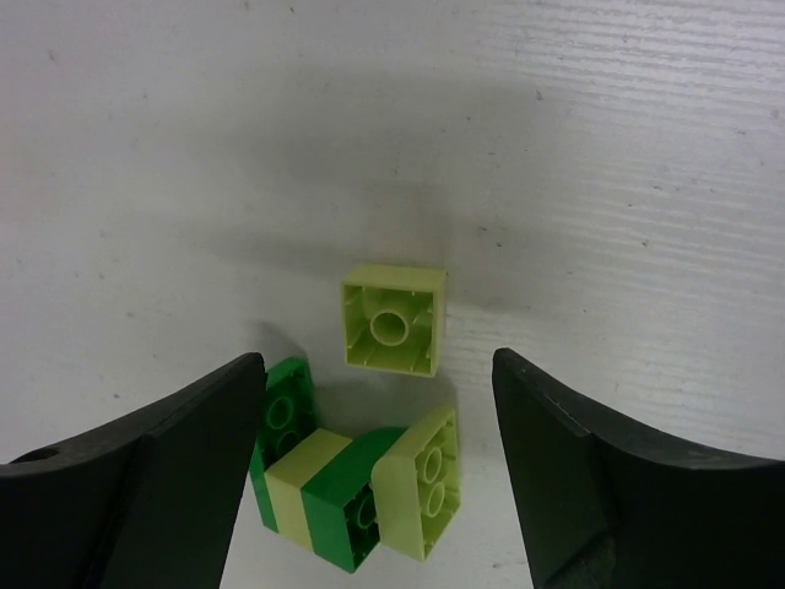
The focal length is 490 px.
1. I'm aiming for the dark green lego at pixel column 339, row 496: left or right from here?
1: left
2: right
1
